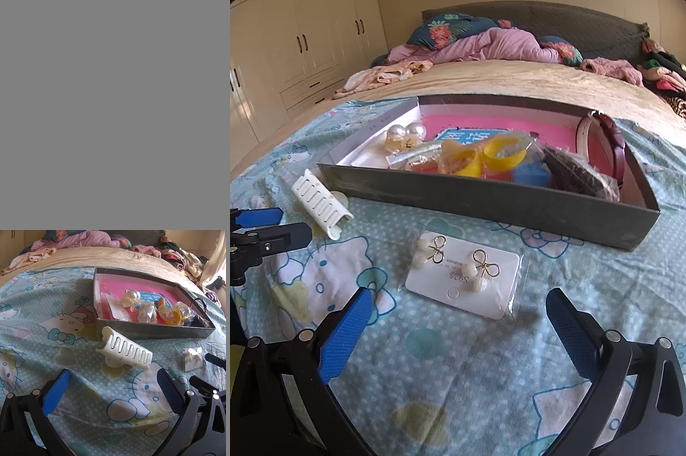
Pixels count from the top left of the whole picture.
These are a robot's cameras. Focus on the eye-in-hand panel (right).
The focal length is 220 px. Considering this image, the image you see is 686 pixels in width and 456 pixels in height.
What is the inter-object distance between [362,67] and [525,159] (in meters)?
2.81

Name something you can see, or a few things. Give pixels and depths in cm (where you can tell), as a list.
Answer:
- maroon band [613,140]
- grey box [496,202]: 13.9 cm

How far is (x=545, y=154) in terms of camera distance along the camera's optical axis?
151mm

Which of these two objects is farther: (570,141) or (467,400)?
(570,141)

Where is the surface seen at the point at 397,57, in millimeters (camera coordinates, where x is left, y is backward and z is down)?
(391, -1025, -1100)

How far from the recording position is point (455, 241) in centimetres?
13.2

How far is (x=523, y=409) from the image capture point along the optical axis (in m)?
0.08

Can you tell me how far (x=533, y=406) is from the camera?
7.8 cm

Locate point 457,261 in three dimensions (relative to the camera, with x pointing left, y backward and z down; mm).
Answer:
(1, -126, 19)

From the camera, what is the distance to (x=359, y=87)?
80.7cm

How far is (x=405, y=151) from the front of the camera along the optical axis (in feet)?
0.61

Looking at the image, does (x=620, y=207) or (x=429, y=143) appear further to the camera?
(x=429, y=143)

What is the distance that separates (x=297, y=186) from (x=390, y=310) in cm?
14.2

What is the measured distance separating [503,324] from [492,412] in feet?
0.17

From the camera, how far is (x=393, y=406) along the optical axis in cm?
8.4

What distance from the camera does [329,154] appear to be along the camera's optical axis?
0.20 metres

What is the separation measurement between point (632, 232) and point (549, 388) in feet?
0.37

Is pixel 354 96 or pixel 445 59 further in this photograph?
pixel 445 59
